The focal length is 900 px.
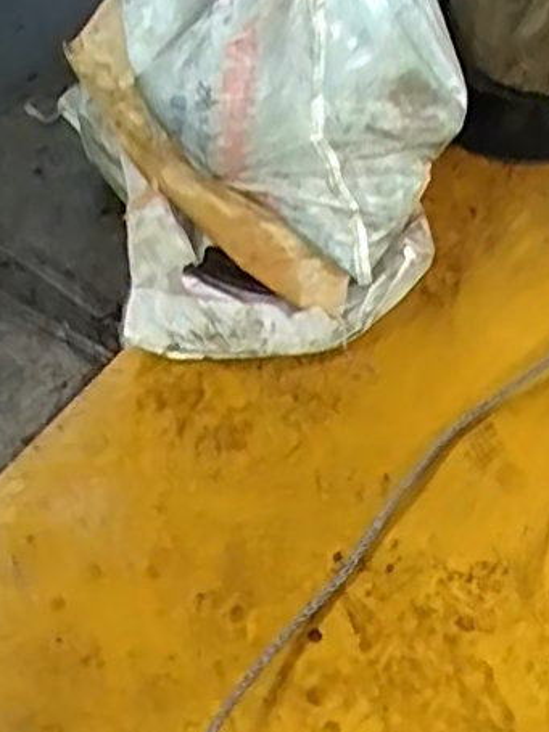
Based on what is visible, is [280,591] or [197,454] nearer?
[280,591]

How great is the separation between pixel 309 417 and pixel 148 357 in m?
0.194

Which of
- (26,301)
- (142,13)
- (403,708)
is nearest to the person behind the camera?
(403,708)

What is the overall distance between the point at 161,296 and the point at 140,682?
42.6 cm

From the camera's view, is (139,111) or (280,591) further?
(139,111)

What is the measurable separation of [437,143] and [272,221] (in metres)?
0.210

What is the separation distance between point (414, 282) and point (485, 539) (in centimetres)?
32.2

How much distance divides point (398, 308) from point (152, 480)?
0.346 meters

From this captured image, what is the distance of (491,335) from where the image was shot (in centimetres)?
103.3

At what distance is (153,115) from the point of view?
98.8 centimetres

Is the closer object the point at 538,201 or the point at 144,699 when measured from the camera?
the point at 144,699

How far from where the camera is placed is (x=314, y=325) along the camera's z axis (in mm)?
1049

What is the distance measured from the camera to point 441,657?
844mm

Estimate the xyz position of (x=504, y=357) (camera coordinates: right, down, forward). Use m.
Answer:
(0.261, -0.009, 1.017)

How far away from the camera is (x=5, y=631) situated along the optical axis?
2.868ft

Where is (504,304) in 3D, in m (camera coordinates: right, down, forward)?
(0.271, -0.072, 1.060)

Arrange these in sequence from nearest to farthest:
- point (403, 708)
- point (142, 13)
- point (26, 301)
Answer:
1. point (403, 708)
2. point (142, 13)
3. point (26, 301)

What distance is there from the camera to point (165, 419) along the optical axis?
100.4 centimetres

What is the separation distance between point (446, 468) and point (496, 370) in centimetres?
13.6

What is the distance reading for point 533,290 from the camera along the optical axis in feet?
3.508

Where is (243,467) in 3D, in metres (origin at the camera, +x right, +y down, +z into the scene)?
(-0.033, 0.109, 0.971)

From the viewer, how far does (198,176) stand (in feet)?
3.331

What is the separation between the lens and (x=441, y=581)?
2.906 ft
